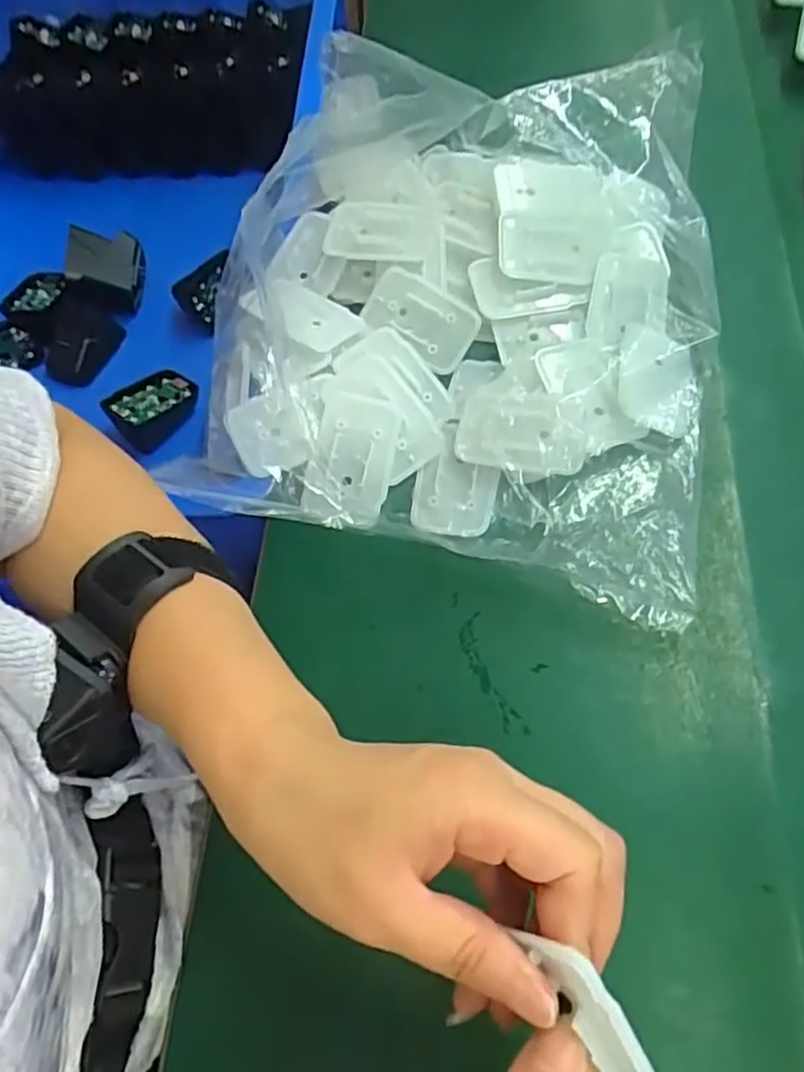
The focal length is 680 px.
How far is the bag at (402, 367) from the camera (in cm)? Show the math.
Opposite edges: (678, 37), (678, 630)
Actual size ~ 31.6 cm
Size in pixels = 630 - 37 = 593 px
Distance from the camera = focal length * actual size / size in pixels = 680 * 31.6 / 593 = 36.2 cm
